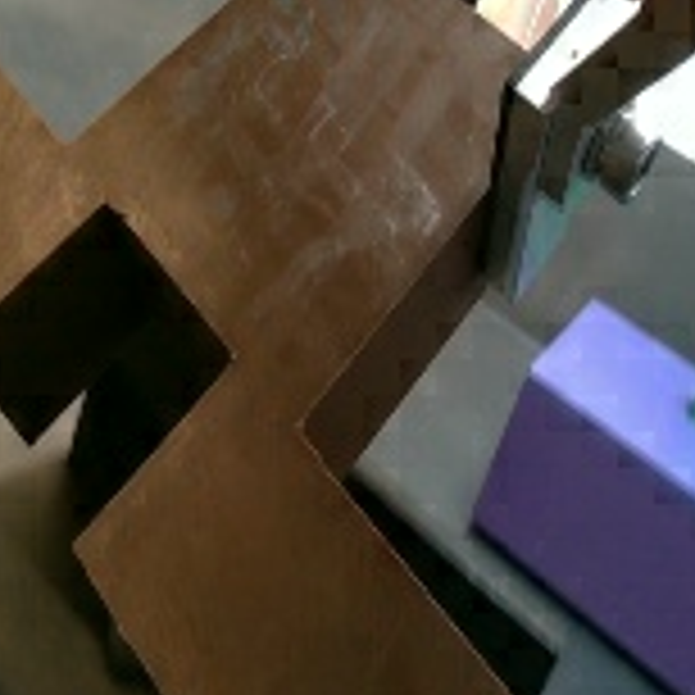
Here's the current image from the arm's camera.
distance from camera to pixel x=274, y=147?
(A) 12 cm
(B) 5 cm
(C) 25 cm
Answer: (A)
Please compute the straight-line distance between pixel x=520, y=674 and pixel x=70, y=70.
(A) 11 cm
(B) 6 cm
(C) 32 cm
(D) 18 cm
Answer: (C)
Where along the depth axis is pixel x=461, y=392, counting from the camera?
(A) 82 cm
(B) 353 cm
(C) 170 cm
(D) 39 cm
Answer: (D)
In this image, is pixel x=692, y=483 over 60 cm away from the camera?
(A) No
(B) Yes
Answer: (A)
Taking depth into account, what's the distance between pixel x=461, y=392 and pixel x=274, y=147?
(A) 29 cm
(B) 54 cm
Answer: (A)
